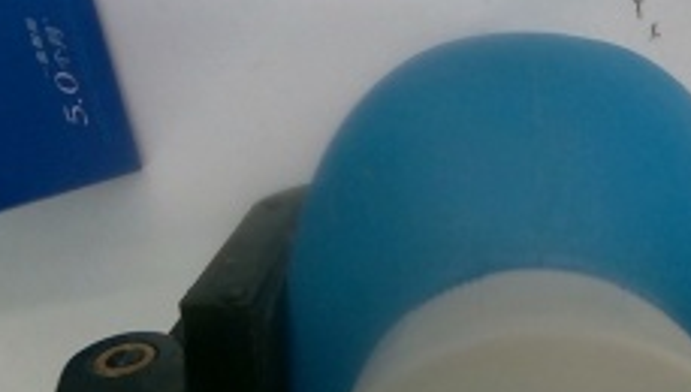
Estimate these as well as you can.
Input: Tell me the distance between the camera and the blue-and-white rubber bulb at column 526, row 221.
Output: ~71 millimetres
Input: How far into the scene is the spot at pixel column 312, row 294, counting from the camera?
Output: ~82 millimetres
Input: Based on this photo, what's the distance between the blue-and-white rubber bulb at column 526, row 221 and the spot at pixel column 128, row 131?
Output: ~194 millimetres
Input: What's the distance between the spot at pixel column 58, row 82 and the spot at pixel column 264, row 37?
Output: ~64 millimetres
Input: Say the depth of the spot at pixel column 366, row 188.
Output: ~81 millimetres
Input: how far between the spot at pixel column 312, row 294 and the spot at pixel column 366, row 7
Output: ~157 millimetres
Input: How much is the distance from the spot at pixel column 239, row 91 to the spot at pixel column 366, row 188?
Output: ~162 millimetres
